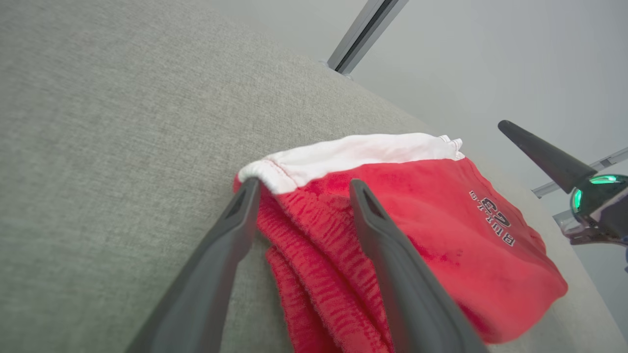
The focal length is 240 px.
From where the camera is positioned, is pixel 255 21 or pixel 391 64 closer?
pixel 255 21

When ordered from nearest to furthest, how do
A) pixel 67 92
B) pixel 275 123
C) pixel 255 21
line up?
pixel 67 92, pixel 275 123, pixel 255 21

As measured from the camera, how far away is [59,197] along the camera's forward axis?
0.089 meters

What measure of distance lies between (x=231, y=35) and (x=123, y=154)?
5.98 inches

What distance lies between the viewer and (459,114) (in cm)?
71.3

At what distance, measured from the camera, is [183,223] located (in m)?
0.106

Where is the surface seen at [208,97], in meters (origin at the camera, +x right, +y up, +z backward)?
(-0.068, 0.046, -0.154)

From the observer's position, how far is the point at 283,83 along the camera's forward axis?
206 millimetres

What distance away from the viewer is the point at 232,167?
0.439 ft

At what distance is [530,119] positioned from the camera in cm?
71.8

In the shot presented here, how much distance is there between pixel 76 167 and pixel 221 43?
145 millimetres

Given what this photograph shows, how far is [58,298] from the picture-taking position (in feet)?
0.246

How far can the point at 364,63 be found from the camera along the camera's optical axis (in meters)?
0.601

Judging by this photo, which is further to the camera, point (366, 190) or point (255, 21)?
point (255, 21)

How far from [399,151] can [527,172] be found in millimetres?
1047

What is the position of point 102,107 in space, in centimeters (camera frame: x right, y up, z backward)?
(-10.6, 3.1, -11.6)

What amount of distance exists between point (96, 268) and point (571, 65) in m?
0.938

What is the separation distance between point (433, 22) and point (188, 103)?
579 mm

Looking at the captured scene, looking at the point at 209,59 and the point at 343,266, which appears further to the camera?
the point at 209,59

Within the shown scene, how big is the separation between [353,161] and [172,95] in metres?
0.124

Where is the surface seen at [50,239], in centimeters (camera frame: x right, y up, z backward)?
(-9.5, -2.6, -8.1)

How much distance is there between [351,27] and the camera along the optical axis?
52.5 cm

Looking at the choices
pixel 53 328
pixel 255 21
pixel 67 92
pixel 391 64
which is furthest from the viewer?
pixel 391 64
